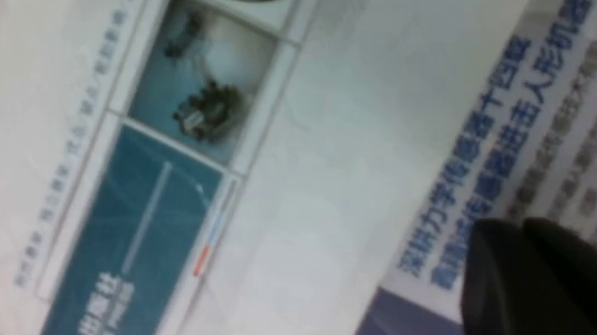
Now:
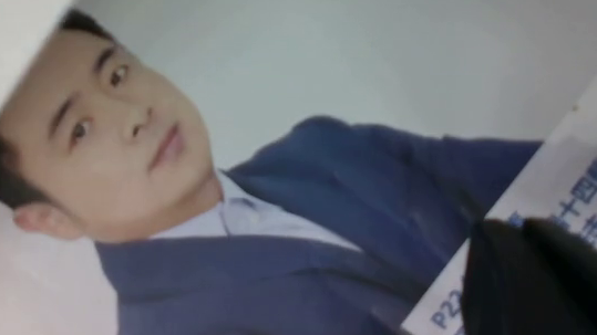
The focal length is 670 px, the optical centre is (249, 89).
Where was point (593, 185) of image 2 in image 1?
[511, 66]
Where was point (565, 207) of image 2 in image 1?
[486, 98]
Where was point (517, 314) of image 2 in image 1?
on the gripper
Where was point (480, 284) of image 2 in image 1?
on the gripper
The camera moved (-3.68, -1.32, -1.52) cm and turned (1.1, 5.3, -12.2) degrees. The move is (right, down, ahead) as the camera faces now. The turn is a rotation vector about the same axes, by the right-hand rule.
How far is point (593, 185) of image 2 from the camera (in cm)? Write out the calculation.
Same point in image 1: (511, 66)
Lens distortion: small
With the camera's turn undone = (511, 66) rotated by (-1.1, -5.3, 12.2) degrees = (440, 127)
Disparity in x = 440 - 593 = -153 px
Pixels from centre = 440 - 249 = 191 px
Depth = (focal length × move right - pixels from centre × move ahead) / disparity = (670 × (-3.68) - 191 × (-1.52)) / (-153) = (-2465.6 - (-290.32)) / (-153) = -2175.28 / (-153) = 14.2 cm
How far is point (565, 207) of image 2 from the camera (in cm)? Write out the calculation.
Same point in image 1: (486, 98)
Lens distortion: small
With the camera's turn undone = (486, 98) rotated by (-1.1, -5.3, 12.2) degrees = (411, 152)
Disparity in x = 411 - 565 = -154 px
Pixels from centre = 411 - 249 = 162 px
Depth = (focal length × move right - pixels from centre × move ahead) / disparity = (670 × (-3.68) - 162 × (-1.52)) / (-154) = (-2465.6 - (-246.24)) / (-154) = -2219.36 / (-154) = 14.4 cm
